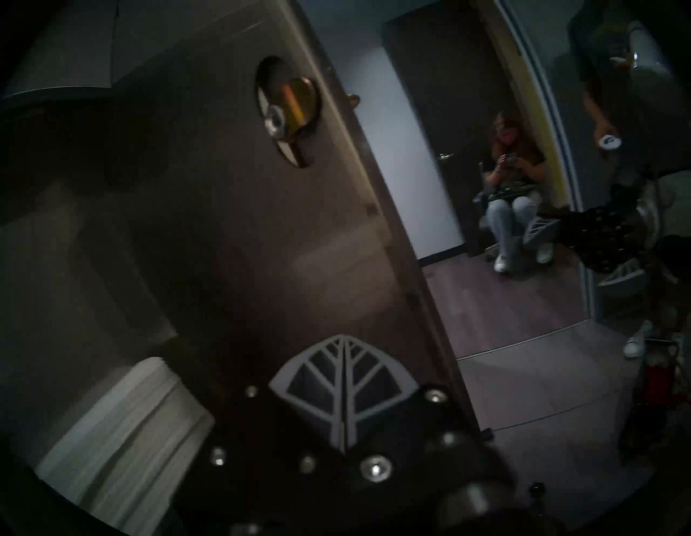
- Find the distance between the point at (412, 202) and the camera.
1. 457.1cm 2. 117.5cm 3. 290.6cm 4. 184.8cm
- 3
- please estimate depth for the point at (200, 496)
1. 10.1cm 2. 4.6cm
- 2
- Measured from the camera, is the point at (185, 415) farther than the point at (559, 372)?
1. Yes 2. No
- 2
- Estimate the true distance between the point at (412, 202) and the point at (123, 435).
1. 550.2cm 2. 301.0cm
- 2
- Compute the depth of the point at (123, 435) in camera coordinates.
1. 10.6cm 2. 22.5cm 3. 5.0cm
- 2
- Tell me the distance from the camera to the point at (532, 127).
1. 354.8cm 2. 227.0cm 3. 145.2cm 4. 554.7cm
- 2
